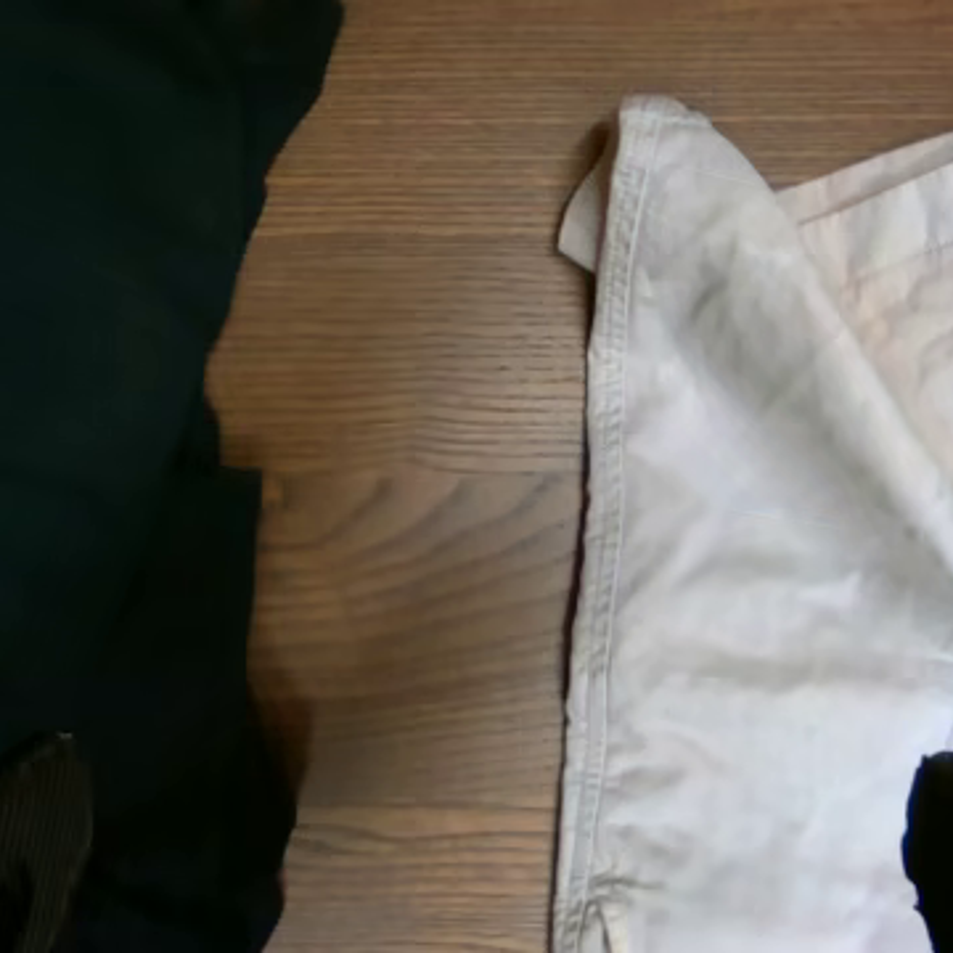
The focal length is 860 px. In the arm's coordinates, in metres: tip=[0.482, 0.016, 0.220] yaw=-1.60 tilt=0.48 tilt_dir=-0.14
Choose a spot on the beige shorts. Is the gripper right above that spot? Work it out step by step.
Beige shorts: pixel (927, 557)
Where the gripper would land: (467, 583)
Gap right in the image ≈ 0.177 m
Gap up in the image ≈ 0.010 m
Image right, in the arm's axes = (cos(yaw), sin(yaw)) = (cos(-1.60), sin(-1.60)) = (-0.029, -1.000)
Image up, in the arm's axes = (-sin(yaw), cos(yaw)) = (1.000, -0.029)
Move = gap right · image right + gap up · image up = 0.177 · (-0.029, -1.000) + 0.010 · (1.000, -0.029) = (0.005, -0.177) m
Goal = tip + move = (0.482, 0.016) + (0.005, -0.177) = (0.487, -0.161) m
Distance to move = √(0.005² + (-0.177)²) = 0.177 m
Lined up (within 0.02 m)? 0.177 ≥ 0.02, so no
